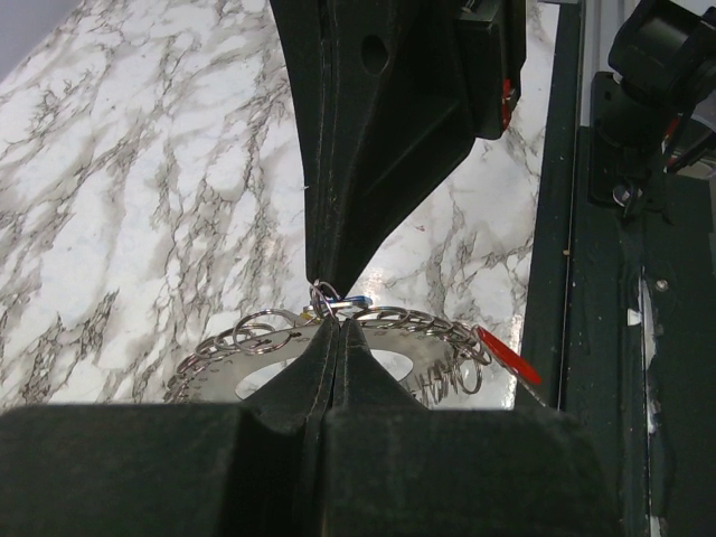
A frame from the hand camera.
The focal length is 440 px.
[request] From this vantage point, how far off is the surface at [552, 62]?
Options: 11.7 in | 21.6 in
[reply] 21.6 in
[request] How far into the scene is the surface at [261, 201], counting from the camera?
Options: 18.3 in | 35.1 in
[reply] 18.3 in
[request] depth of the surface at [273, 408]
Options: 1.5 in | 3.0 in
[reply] 3.0 in
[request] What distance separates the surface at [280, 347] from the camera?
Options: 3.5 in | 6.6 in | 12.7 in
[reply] 6.6 in
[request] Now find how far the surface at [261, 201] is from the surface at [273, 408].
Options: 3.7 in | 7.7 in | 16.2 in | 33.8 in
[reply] 16.2 in
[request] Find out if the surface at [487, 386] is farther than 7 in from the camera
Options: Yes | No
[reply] Yes
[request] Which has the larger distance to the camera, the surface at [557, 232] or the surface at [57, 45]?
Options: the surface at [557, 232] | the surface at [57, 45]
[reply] the surface at [57, 45]
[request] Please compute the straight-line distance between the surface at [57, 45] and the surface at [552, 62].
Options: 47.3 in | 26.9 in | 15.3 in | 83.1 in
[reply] 26.9 in
